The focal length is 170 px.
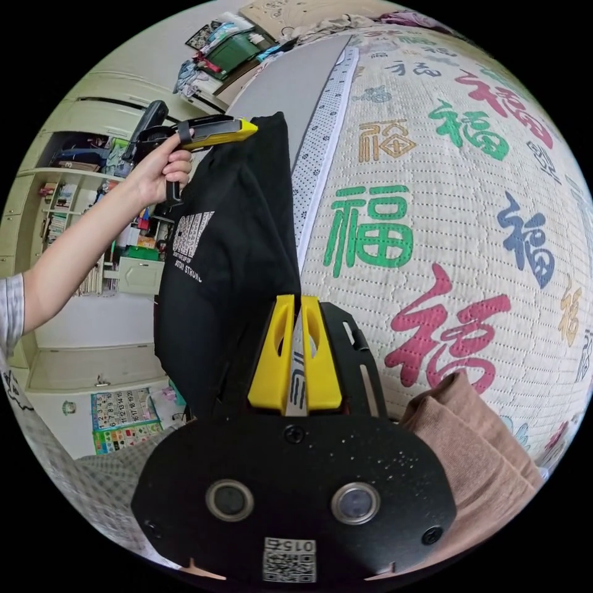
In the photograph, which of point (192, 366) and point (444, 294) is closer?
point (444, 294)

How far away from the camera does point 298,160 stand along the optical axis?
22.7 centimetres

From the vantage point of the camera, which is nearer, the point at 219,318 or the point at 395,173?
the point at 395,173

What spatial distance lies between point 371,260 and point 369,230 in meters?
0.04

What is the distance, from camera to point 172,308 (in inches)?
18.28

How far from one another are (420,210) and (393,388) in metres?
0.19

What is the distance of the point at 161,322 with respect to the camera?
53.8cm

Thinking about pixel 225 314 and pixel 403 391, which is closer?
pixel 403 391

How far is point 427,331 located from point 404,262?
7.2 centimetres

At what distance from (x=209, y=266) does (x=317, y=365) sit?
0.34 metres

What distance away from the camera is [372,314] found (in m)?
0.17

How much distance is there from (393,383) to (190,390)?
506mm

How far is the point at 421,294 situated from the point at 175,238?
2.277 feet

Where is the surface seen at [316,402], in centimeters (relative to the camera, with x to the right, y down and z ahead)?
(0.7, 3.8, 5.9)

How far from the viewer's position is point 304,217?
8.66 inches

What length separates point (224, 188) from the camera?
32.1 cm

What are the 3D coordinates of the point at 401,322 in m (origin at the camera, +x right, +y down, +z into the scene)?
(0.105, 0.022, 0.156)

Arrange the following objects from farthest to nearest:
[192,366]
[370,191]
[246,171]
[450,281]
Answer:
[192,366] → [246,171] → [370,191] → [450,281]

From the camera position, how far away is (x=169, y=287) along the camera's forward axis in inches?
19.41

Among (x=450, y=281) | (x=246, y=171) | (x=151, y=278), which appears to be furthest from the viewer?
(x=151, y=278)

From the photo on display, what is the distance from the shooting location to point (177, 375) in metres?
0.45

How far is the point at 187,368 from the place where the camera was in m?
0.41

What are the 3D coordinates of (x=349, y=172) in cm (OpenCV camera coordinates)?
(6.9, -17.1, 18.9)
